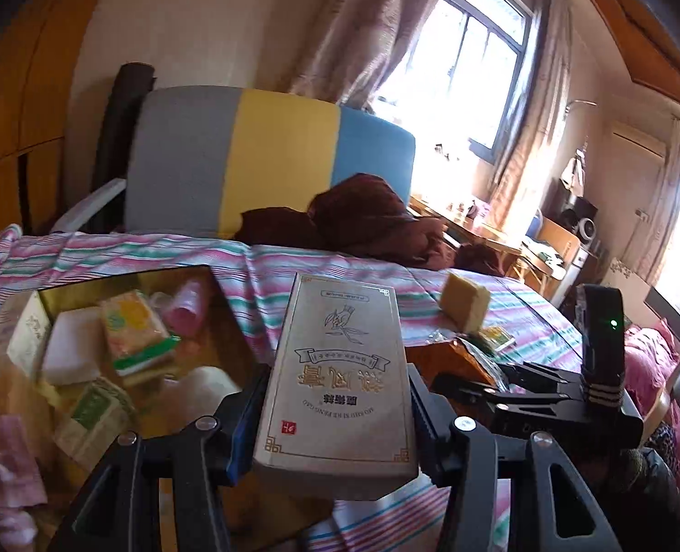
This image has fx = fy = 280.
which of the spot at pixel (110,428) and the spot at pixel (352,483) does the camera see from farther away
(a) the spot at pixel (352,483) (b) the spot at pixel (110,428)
b
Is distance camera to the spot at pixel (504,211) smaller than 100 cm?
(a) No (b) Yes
a
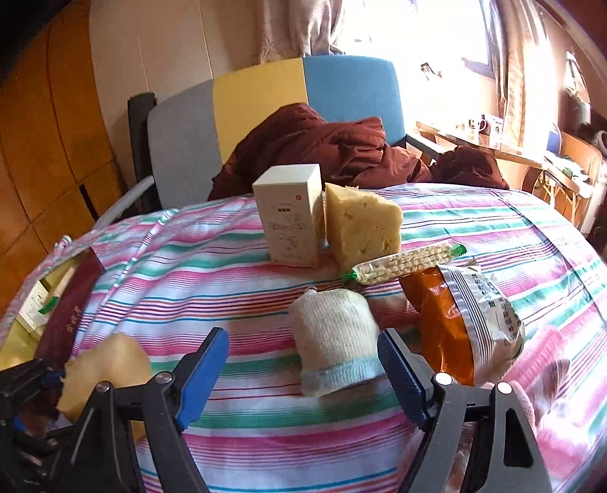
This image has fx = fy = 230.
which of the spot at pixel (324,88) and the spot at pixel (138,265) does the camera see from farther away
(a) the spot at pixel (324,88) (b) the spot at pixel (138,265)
a
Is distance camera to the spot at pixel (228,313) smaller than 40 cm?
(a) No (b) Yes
b
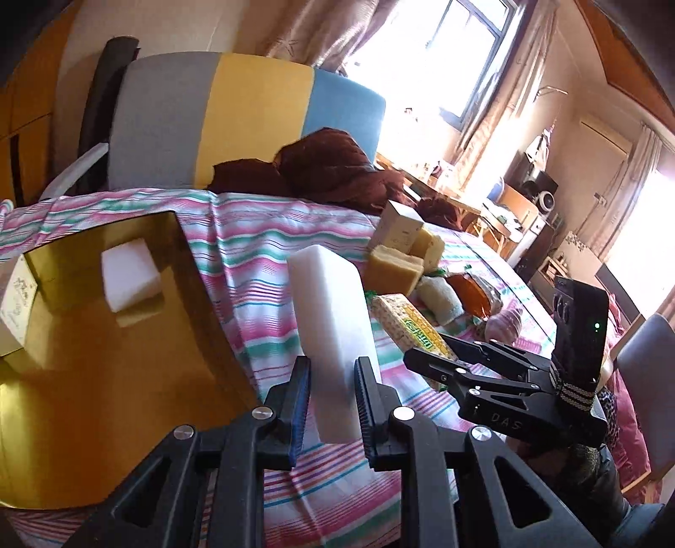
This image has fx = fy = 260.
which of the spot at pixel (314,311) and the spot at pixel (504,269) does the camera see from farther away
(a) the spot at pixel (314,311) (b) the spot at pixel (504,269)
b
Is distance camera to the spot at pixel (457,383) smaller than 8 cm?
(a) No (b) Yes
a
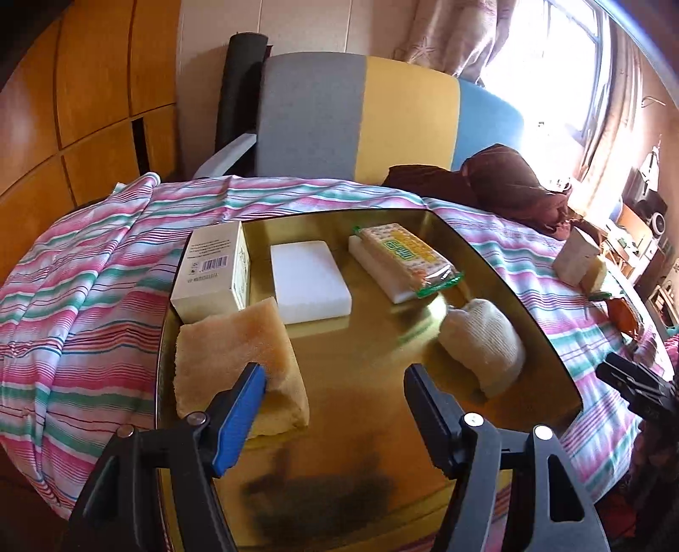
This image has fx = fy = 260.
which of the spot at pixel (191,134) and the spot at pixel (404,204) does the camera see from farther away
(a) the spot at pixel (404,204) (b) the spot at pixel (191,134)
b
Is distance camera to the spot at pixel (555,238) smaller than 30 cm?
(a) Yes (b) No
b
